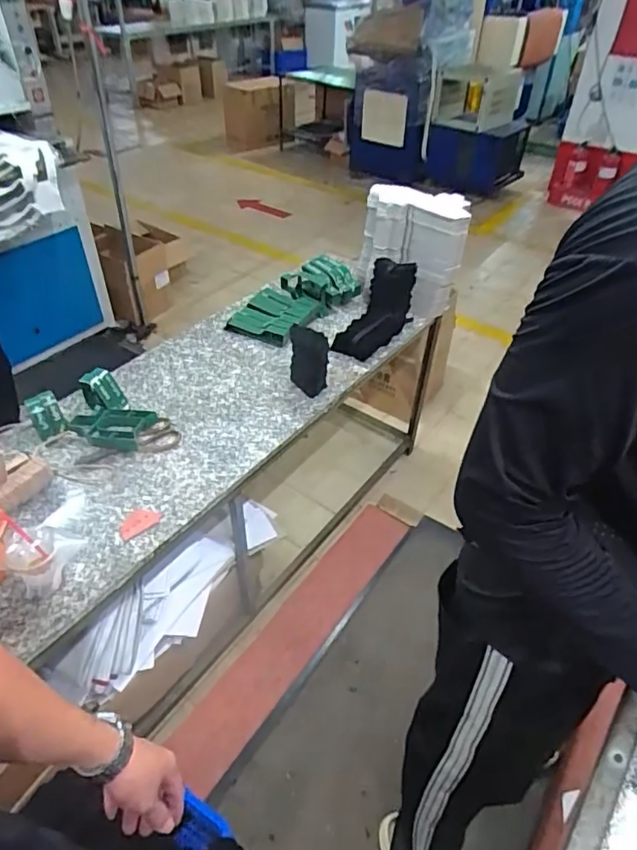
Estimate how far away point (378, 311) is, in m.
1.604
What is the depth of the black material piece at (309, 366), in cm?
147.1
